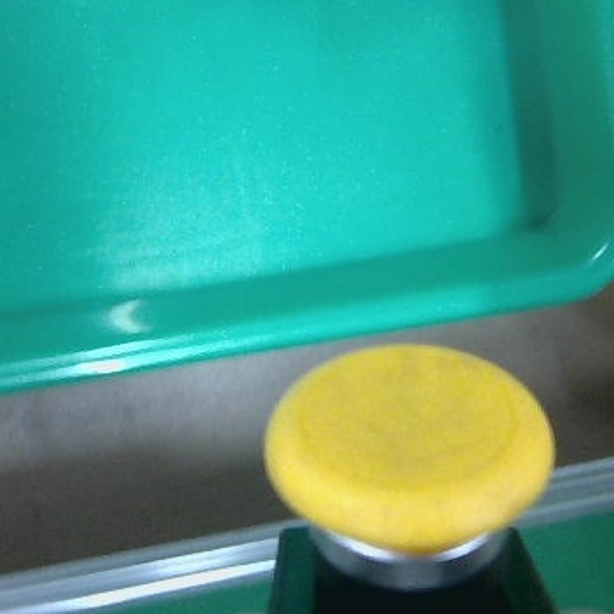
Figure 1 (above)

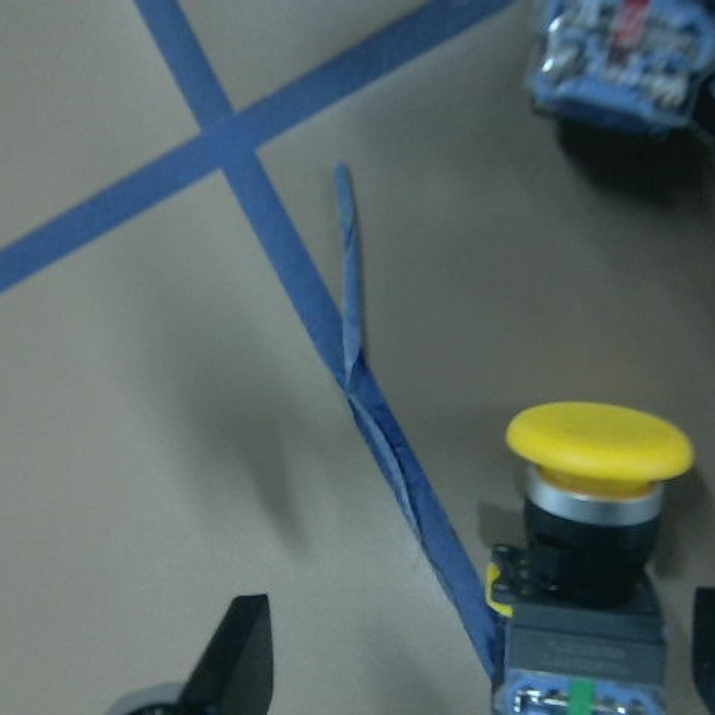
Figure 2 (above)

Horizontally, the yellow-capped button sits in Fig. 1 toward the right.
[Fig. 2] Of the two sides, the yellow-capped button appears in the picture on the right.
